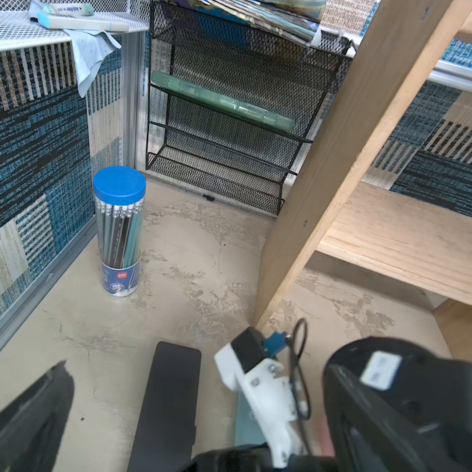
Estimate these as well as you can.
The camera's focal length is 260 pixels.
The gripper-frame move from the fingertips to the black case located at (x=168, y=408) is 0.042 m left, 0.265 m down and 0.147 m forward.
